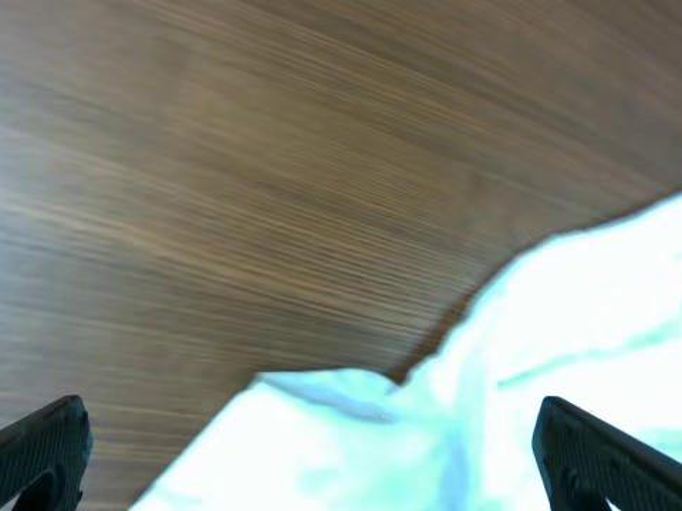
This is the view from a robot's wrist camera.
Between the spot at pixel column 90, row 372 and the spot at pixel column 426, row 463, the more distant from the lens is the spot at pixel column 426, row 463.
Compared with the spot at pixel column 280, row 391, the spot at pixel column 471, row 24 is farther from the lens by 7.6 centimeters.
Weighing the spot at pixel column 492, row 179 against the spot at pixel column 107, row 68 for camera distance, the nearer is the spot at pixel column 107, row 68.
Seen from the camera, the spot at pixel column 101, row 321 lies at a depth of 17.6 centimeters.
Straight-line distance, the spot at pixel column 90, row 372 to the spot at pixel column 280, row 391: 7.8 centimeters.
